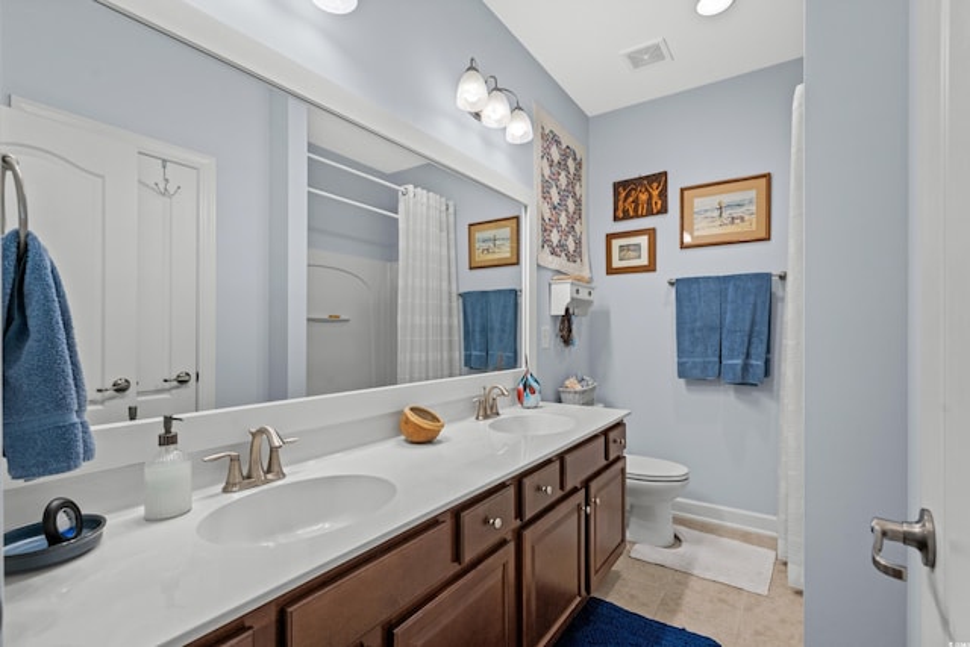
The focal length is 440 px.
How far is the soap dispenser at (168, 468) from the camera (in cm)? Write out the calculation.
Opposite edges: (168, 415), (168, 519)
Physical size ≈ 21.3 cm
Size in the image = 519 - 415 = 104 px
Distance from the camera = focal length · physical size / size in the image = 440 · 21.3 / 104 = 90.1 cm
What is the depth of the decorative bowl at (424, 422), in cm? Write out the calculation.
Opposite edges: (399, 425), (444, 425)
Physical size ≈ 15.1 cm
Size in the image = 444 - 399 = 45 px
Distance from the camera = focal length · physical size / size in the image = 440 · 15.1 / 45 = 147.6 cm
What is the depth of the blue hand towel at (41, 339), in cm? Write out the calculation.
Opposite edges: (31, 231), (35, 480)
Physical size ≈ 37.0 cm
Size in the image = √((35 - 31)² + (480 - 231)²) = 249 px
Distance from the camera = focal length · physical size / size in the image = 440 · 37.0 / 249 = 65.4 cm
